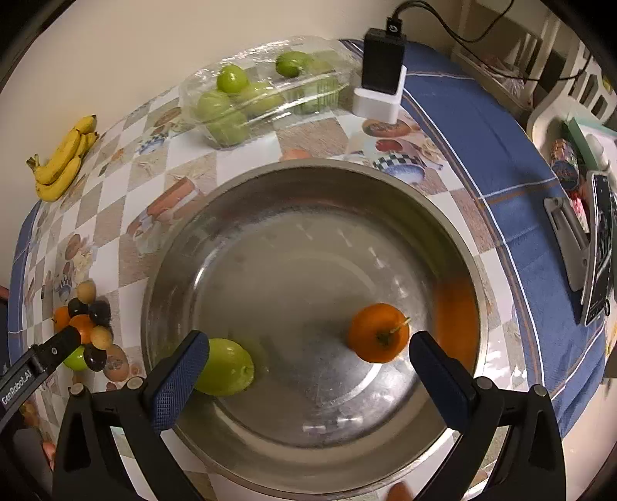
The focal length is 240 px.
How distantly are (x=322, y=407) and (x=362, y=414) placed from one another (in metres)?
0.03

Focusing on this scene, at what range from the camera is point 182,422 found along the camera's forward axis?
118 mm

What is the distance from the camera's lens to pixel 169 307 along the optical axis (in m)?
0.15

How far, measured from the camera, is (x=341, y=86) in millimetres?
187

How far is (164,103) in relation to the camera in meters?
0.27

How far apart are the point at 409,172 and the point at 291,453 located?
0.24 meters

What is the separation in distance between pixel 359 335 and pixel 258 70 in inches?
13.34

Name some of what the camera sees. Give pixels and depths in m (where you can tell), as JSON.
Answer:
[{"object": "black charger", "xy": [381, 73], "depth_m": 0.160}, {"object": "steel bowl", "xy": [308, 165], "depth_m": 0.158}, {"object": "green fruit", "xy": [227, 366], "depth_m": 0.126}, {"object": "phone", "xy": [597, 246]}]

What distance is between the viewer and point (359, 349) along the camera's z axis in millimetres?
127

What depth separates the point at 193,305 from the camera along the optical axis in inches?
6.54

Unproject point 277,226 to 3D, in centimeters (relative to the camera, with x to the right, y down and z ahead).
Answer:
(-2.3, -3.0, 17.9)

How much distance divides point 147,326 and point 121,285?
9.2 cm

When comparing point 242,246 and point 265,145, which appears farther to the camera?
point 265,145

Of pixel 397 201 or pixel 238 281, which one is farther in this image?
pixel 238 281

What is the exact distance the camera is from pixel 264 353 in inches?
6.10

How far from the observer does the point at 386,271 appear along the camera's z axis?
161 mm

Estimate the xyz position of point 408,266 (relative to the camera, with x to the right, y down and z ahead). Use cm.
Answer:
(7.2, 0.1, 15.8)
